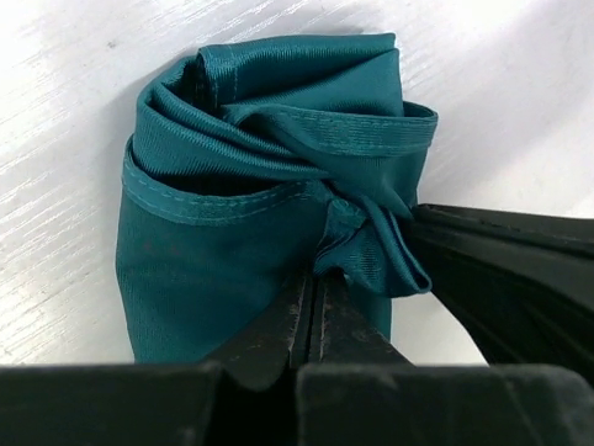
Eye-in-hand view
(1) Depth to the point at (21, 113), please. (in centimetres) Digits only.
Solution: 11.5
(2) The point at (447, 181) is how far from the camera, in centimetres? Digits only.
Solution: 17.0
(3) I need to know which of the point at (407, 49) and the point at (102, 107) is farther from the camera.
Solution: point at (407, 49)
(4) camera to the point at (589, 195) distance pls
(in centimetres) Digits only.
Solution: 20.4
